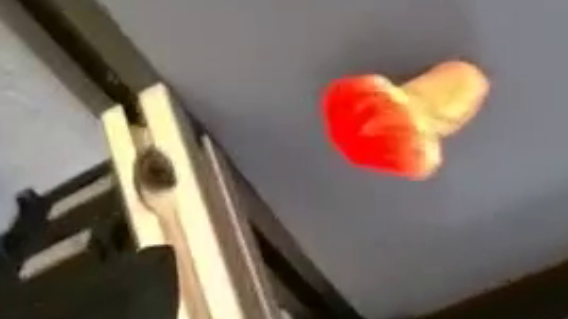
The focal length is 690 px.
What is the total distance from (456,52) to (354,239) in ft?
0.217

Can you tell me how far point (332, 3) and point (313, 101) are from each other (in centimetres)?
2.7

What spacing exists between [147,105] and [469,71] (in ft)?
0.252

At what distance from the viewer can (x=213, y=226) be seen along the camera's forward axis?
0.533 feet

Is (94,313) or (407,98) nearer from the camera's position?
(94,313)

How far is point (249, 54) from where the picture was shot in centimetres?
16.5

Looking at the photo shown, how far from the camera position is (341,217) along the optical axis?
0.196 meters

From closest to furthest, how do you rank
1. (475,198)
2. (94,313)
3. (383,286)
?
(94,313) → (475,198) → (383,286)

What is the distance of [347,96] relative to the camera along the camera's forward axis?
16.7 cm

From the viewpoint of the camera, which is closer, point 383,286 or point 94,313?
point 94,313

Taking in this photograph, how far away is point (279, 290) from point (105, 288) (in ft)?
0.425

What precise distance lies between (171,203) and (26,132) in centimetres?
5.1

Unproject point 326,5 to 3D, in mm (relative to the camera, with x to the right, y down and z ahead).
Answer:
(10, -34, 156)

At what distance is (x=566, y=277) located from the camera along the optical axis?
20.0 centimetres

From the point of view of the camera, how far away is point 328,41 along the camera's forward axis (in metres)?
0.161

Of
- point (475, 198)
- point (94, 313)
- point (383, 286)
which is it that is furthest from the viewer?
point (383, 286)

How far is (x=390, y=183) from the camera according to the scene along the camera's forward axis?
0.187 m

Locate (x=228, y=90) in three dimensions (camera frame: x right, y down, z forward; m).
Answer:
(-0.013, -0.017, 0.171)

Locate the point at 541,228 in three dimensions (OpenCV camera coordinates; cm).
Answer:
(7.4, 2.0, 19.4)

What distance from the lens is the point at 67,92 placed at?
179 millimetres

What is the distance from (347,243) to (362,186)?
0.023 m

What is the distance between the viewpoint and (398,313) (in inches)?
8.69

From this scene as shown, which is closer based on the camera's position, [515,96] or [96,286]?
[96,286]
